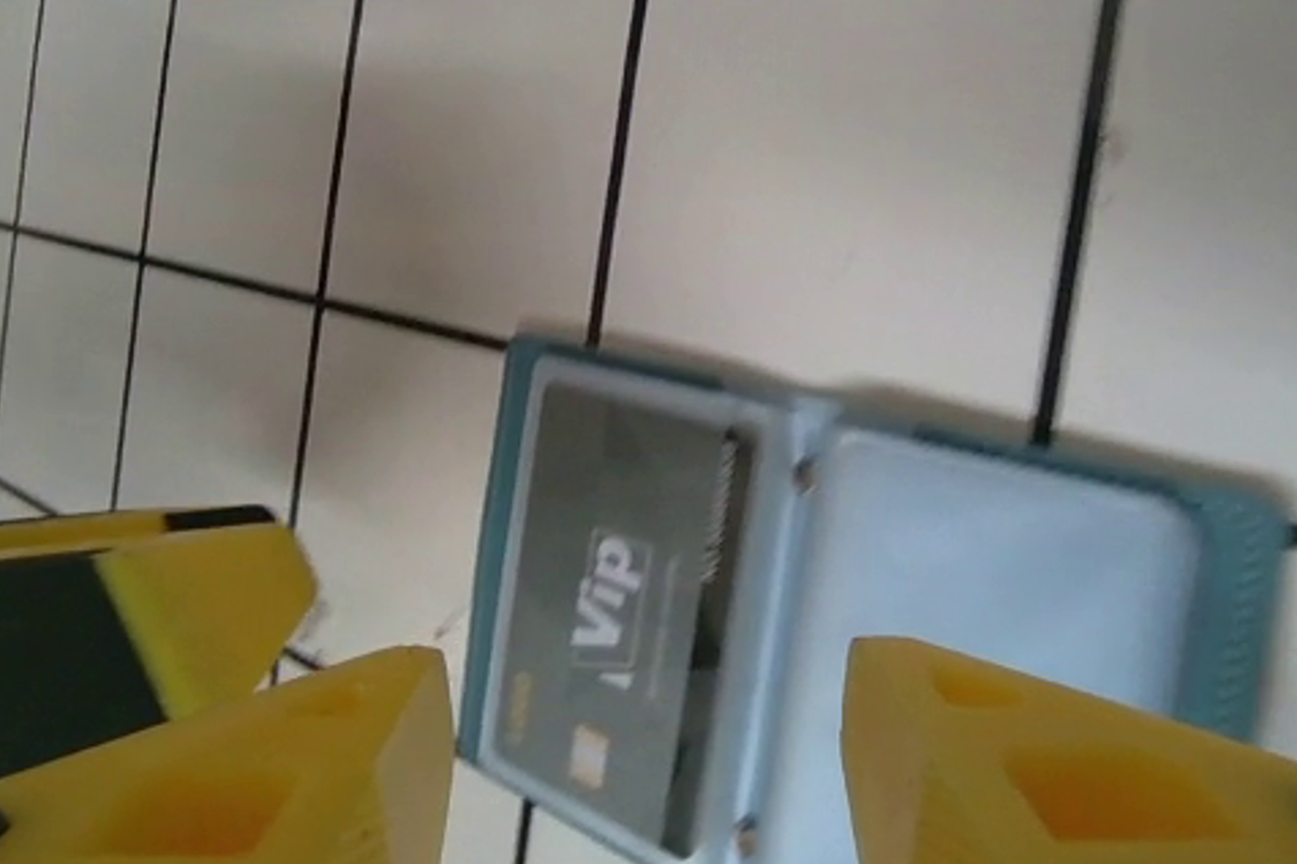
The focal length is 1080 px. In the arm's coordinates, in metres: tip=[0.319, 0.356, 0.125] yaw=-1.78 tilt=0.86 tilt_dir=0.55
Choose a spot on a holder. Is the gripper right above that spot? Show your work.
Holder: pixel (1006, 565)
Spot straight below the gripper: (1040, 565)
Error right in the image: about -0.006 m
Error up in the image: about 0.000 m
Image right, in the arm's axes = (cos(yaw), sin(yaw)) = (cos(-1.78), sin(-1.78)) = (-0.208, -0.978)
Image up, in the arm's axes = (-sin(yaw), cos(yaw)) = (0.978, -0.208)
Move = error right * image right + error up * image up = -0.006 * (-0.208, -0.978) + 0.000 * (0.978, -0.208) = (0.001, 0.006) m
Goal = tip + move = (0.319, 0.356) + (0.001, 0.006) = (0.320, 0.362) m
Length of the move = sqrt(0.001^2 + 0.006^2) = 0.006 m
Lined up (within 0.02 m)? 0.006 < 0.02, so yes
